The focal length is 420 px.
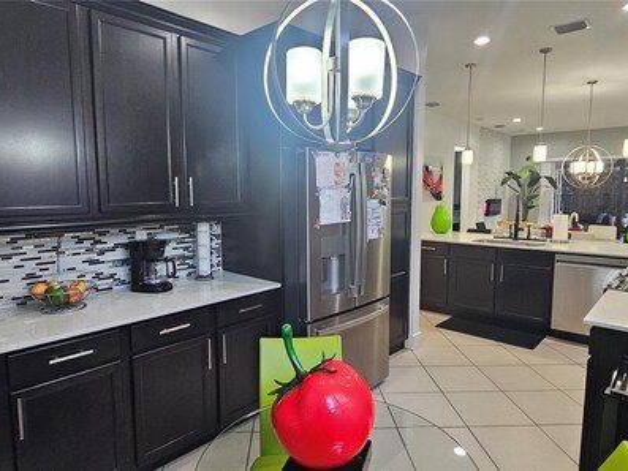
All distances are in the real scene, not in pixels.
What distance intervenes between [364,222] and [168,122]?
51.3 inches

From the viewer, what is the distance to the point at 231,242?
2.84 m

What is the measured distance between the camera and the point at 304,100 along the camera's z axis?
121 centimetres

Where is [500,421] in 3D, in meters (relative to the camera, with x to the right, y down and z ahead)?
(1.15, 1.15, 2.63)

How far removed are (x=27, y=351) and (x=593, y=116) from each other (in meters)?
9.19

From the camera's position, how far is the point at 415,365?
3436 mm

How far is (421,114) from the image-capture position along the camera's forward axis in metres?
3.58

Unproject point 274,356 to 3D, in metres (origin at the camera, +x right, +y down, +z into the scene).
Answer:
(-0.17, 0.50, 1.74)

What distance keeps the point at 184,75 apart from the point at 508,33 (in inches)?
117

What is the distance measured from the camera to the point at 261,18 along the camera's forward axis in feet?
9.63

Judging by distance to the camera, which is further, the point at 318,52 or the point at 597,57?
the point at 597,57

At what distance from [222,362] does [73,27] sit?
1815 mm

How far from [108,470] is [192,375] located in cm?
54

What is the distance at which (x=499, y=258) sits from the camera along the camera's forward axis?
4283 millimetres

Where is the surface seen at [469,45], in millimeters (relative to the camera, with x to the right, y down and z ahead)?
(1461, -1804, 4030)

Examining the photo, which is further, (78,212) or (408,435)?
(78,212)

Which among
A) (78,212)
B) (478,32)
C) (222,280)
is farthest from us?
(478,32)

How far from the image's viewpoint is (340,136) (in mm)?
1308

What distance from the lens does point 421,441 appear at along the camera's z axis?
5.28 feet

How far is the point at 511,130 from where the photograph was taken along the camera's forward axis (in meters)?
9.54

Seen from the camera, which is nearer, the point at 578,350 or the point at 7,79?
the point at 7,79

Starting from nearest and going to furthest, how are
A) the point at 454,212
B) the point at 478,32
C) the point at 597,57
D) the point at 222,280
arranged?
the point at 222,280
the point at 478,32
the point at 597,57
the point at 454,212

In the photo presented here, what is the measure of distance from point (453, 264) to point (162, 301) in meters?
3.35
